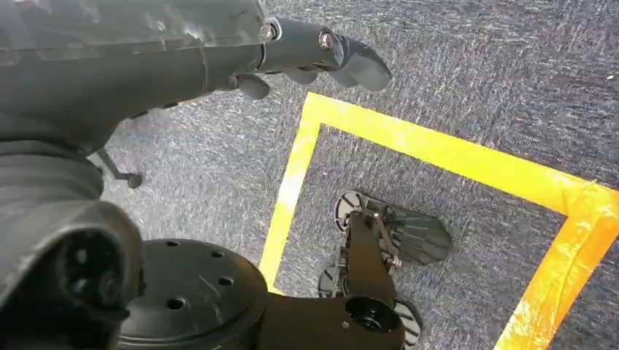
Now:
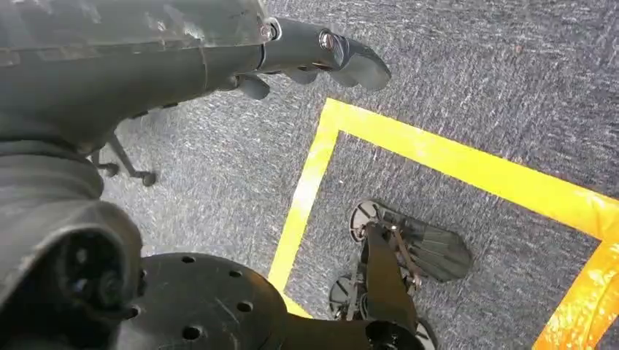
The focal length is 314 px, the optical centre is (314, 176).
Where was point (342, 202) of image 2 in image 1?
[327, 193]
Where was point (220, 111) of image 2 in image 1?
[203, 110]
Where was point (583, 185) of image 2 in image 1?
[550, 165]
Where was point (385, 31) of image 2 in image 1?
[361, 25]
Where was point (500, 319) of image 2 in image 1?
[479, 297]
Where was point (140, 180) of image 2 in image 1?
[125, 182]
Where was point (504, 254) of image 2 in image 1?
[481, 234]
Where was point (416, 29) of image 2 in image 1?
[391, 22]
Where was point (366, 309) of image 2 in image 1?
[347, 288]
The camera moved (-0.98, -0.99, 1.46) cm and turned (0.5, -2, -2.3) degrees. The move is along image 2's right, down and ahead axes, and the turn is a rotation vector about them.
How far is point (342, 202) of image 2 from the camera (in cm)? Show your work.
Match in image 1: (327, 193)
Lens distortion: small
Corrected for the turn = (327, 193) rotated by (-0.5, 2, 2.3) degrees = (337, 197)
Shift in x = 337 - 342 = -5 px, too small to triangulate
Depth: about 66.6 cm
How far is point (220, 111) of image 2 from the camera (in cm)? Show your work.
Match in image 1: (203, 110)
Lens distortion: small
Corrected for the turn = (203, 110) rotated by (-0.5, 2, 2.3) degrees = (218, 109)
Shift in x = 218 - 220 = -2 px, too small to triangulate
Depth: about 89.5 cm
